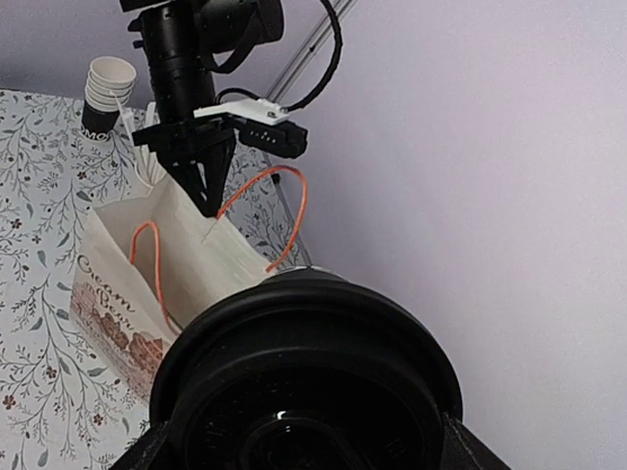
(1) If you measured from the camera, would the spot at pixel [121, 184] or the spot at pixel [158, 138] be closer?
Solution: The spot at pixel [158, 138].
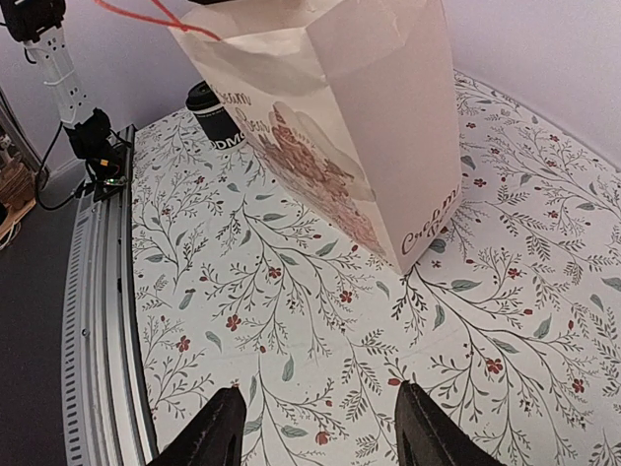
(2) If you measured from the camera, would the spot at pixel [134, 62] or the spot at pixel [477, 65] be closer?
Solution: The spot at pixel [477, 65].
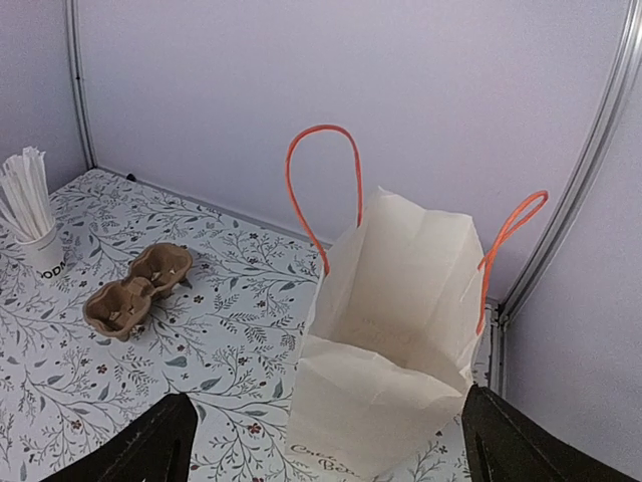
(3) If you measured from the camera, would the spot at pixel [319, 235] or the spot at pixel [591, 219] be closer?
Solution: The spot at pixel [591, 219].
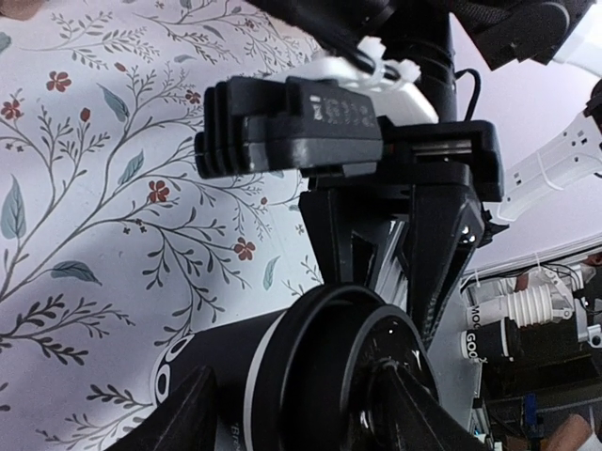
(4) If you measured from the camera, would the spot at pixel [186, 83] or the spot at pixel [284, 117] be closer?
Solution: The spot at pixel [284, 117].
